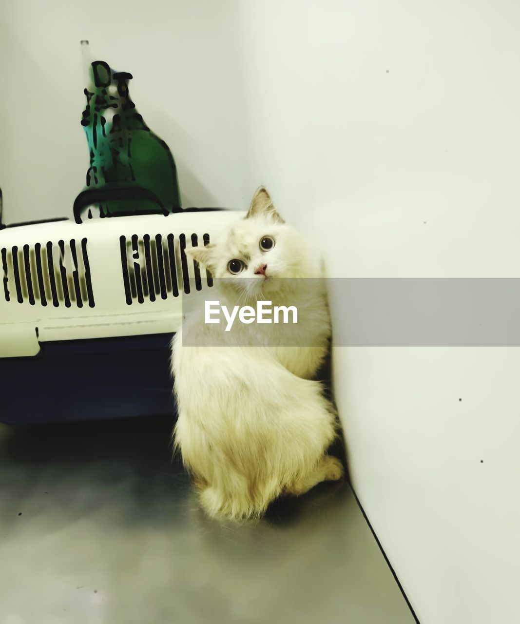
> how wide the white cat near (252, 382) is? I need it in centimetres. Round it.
15 cm
